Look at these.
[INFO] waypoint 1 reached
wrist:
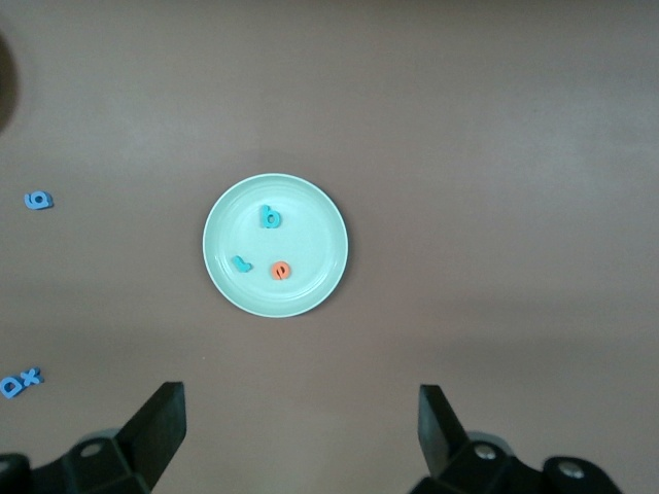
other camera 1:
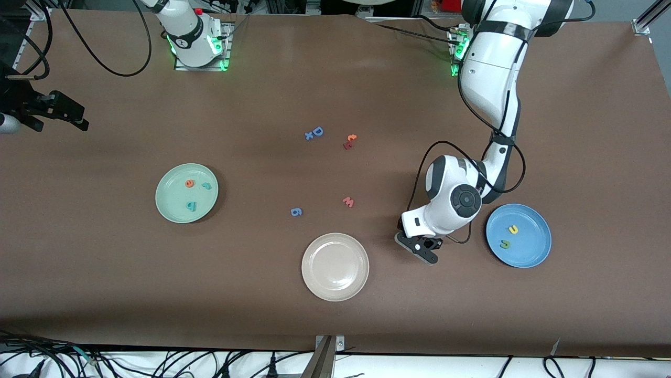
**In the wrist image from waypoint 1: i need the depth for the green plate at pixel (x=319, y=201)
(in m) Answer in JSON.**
{"estimate_m": 0.542}

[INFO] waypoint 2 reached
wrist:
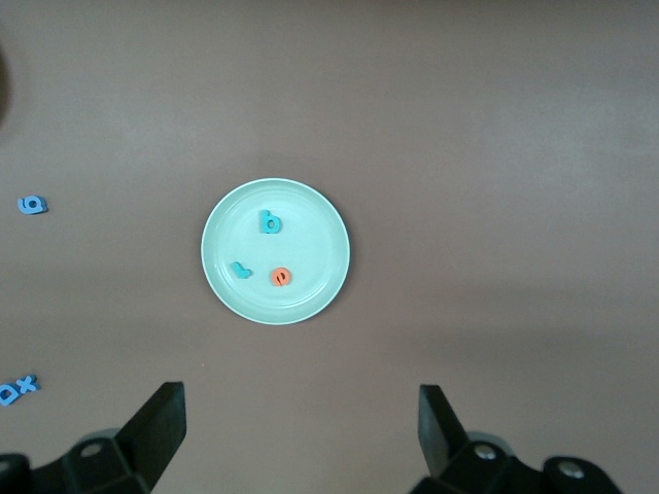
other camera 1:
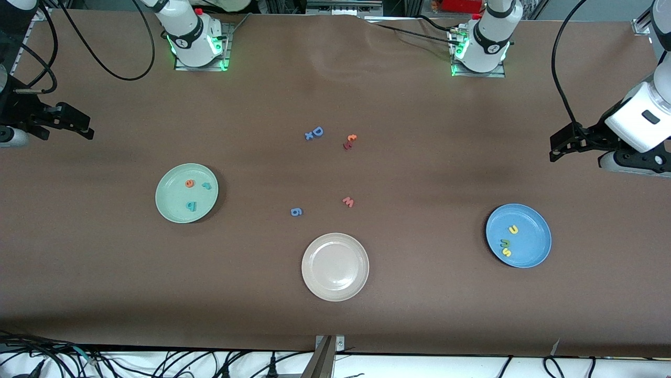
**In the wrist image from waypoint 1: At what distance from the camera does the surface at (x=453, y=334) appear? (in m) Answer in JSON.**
{"estimate_m": 0.576}

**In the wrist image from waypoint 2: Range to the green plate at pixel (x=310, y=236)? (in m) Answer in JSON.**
{"estimate_m": 0.545}

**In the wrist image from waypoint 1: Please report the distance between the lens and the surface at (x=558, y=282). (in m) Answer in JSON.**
{"estimate_m": 0.563}

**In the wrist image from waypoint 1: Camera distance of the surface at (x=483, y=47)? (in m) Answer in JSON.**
{"estimate_m": 0.530}

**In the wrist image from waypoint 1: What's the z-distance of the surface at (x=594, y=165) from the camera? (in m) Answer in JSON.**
{"estimate_m": 0.543}

